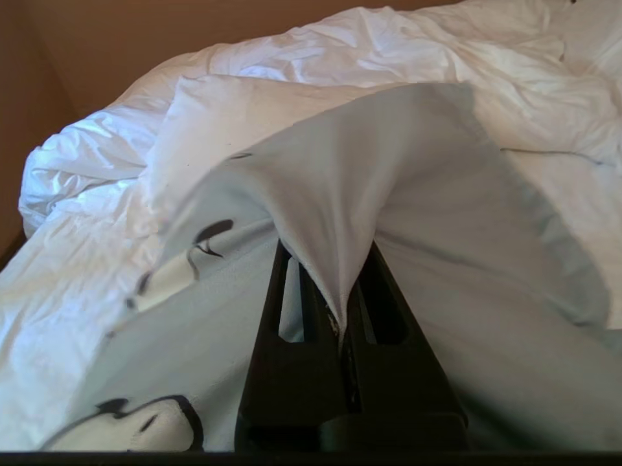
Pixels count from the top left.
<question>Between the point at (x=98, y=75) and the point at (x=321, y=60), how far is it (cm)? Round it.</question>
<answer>164 cm</answer>
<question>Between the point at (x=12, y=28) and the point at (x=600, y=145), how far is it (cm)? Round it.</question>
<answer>241 cm</answer>
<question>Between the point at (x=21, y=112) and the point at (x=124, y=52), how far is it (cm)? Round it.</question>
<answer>59 cm</answer>
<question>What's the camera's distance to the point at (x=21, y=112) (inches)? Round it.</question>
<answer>76 in</answer>
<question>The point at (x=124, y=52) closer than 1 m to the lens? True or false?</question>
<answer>False</answer>
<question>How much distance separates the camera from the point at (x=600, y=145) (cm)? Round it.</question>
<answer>91 cm</answer>
